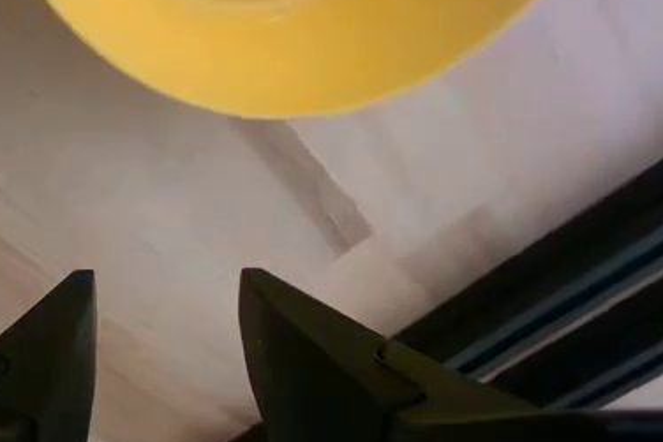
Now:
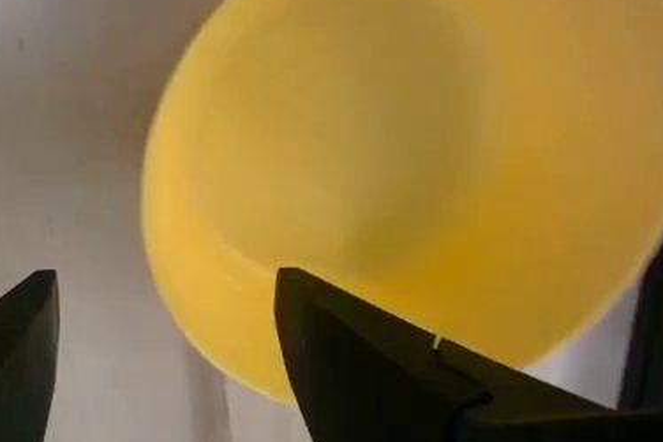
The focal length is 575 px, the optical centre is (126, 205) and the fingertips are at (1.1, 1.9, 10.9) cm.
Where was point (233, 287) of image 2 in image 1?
[253, 32]
